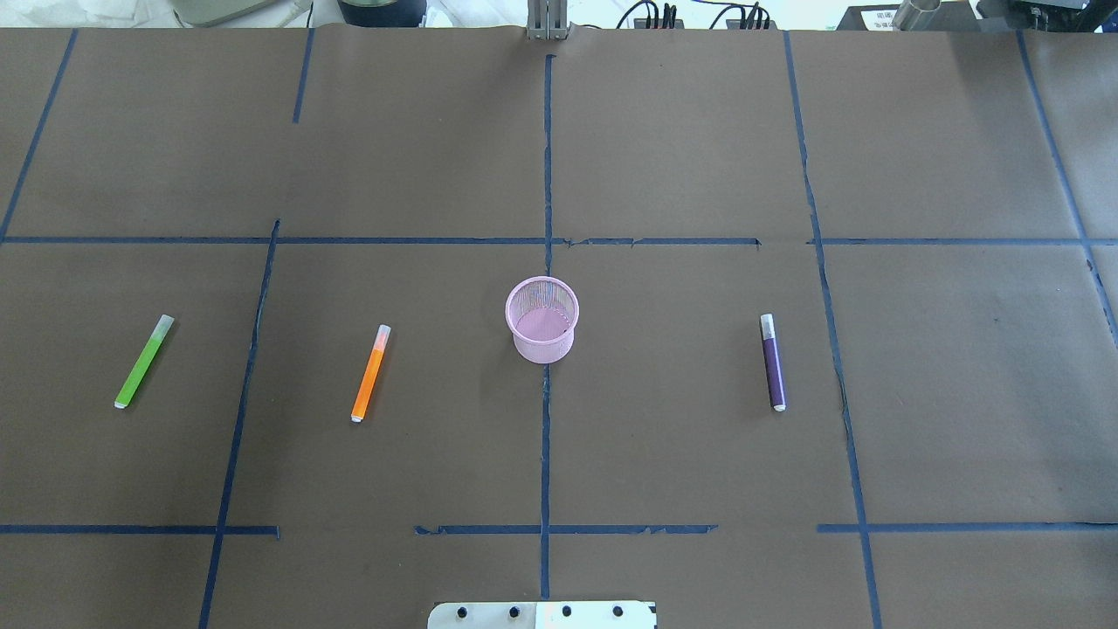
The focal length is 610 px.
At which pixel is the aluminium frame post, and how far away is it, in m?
(547, 19), 0.990 m
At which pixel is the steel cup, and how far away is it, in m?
(908, 17), 1.079 m
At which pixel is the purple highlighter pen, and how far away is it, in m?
(774, 371), 0.825 m
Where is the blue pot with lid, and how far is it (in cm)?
(369, 13), 109.9 cm
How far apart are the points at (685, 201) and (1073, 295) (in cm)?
56.6
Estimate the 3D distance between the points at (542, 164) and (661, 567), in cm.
59.3
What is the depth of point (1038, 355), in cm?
84.2
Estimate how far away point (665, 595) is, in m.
0.732
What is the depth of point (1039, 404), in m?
0.821
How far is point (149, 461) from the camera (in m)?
0.782
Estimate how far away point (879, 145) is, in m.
0.964
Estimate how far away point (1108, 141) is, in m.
0.969
